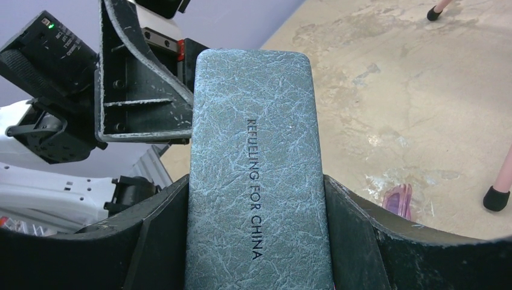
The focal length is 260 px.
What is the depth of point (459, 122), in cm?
37.1
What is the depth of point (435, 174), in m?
0.35
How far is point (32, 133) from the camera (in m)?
0.28
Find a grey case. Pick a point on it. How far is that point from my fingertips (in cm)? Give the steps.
Where the fingertips would meet: pixel (257, 195), depth ≈ 14.8 cm
Grey case: pixel (258, 235), depth ≈ 11.6 cm
Forward = object depth − fingertip depth = 11.6 − 14.8 = -3.2 cm
Right of the fingertips ≈ 0.1 cm
Down from the fingertips ≈ 1.2 cm
Total distance = √(forward² + right² + down²) = √((-3.2)² + 0.1² + 1.2²) = 3.4 cm
